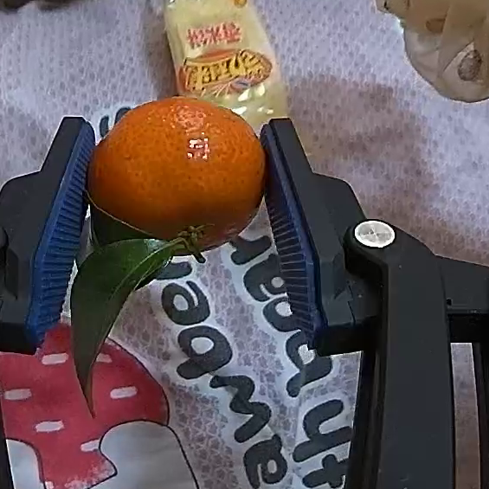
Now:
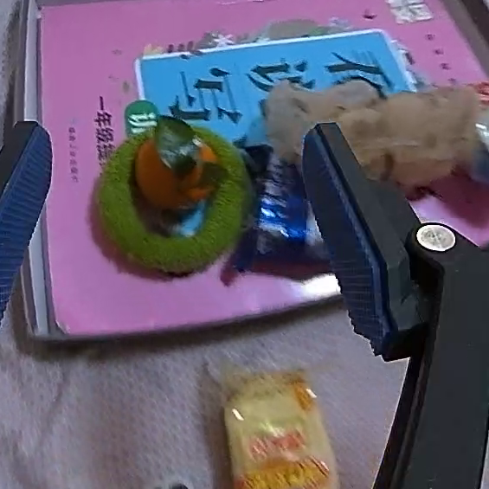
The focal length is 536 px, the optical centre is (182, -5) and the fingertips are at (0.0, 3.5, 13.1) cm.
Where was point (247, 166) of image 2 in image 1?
out of view
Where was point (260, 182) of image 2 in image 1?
out of view
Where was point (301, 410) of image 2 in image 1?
[236, 7]
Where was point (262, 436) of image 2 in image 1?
[199, 25]
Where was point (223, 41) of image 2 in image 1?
out of view
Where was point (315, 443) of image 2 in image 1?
[254, 38]
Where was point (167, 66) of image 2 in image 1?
out of view
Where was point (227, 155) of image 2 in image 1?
out of view
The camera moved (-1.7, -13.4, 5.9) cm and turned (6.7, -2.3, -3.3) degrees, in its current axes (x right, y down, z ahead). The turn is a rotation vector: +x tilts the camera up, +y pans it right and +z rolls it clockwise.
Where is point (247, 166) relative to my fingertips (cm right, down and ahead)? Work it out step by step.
Match in image 1: out of view, so can't triangulate
Depth ≈ 25.6 cm
Right of the camera ≈ 3.3 cm
Down from the camera ≈ 8.5 cm
Offset = (right, down, depth) − fingertips = (3.3, 8.5, 25.6) − (0.0, 3.5, 13.1) = (3.3, 5.0, 12.5) cm
Between the fingers? no
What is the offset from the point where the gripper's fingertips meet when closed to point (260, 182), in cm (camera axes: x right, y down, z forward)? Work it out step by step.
Match in image 1: out of view, so can't triangulate
Depth ≈ 24.8 cm
Right of the camera ≈ 3.8 cm
Down from the camera ≈ 9.1 cm
Offset = (right, down, depth) − fingertips = (3.8, 9.1, 24.8) − (0.0, 3.5, 13.1) = (3.8, 5.6, 11.7) cm
Between the fingers? no
